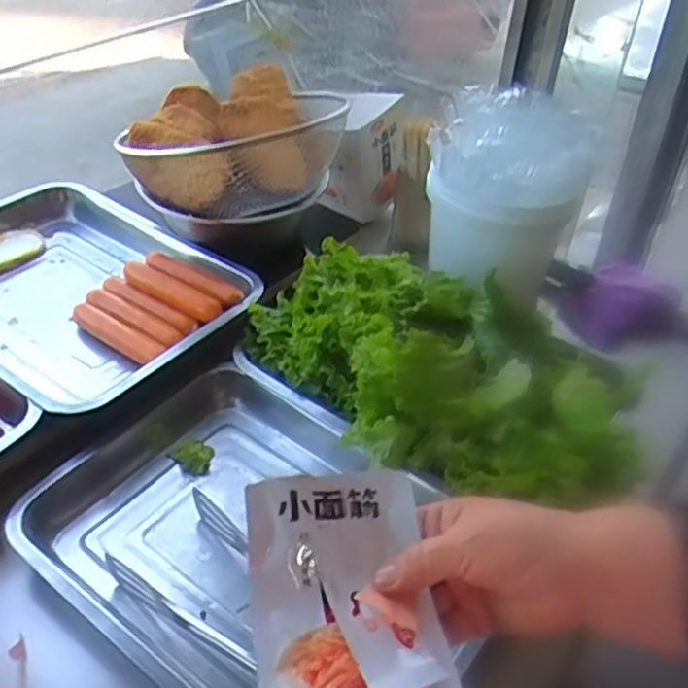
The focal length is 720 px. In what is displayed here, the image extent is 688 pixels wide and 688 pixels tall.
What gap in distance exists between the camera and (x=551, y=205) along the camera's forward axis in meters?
0.736

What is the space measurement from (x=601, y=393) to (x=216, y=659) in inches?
16.83

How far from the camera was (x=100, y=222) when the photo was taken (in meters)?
0.870

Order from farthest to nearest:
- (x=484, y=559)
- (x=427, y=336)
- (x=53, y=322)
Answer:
(x=53, y=322)
(x=427, y=336)
(x=484, y=559)

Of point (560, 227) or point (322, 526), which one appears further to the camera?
point (560, 227)

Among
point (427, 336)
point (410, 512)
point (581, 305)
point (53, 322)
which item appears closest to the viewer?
point (410, 512)

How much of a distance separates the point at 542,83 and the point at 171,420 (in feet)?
1.743

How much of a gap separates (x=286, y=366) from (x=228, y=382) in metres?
0.064

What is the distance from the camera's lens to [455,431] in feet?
1.949

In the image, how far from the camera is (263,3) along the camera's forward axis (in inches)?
39.07

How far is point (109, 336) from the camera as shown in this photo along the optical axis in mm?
700

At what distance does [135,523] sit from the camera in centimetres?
59.8

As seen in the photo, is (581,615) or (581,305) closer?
(581,615)

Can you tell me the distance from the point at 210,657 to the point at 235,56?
0.749 m

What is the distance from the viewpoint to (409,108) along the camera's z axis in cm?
92.9

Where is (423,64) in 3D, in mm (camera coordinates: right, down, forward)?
(103, -362, 929)

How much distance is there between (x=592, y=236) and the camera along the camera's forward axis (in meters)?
2.553

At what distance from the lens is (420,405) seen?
1.935 feet

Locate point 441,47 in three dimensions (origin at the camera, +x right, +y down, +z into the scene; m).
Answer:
(0.124, -0.377, 0.912)

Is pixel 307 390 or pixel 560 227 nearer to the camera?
pixel 307 390

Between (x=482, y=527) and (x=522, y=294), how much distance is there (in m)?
0.524

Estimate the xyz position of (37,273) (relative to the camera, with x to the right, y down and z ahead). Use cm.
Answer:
(-33.9, -7.8, 79.4)

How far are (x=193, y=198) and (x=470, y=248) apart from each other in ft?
0.996
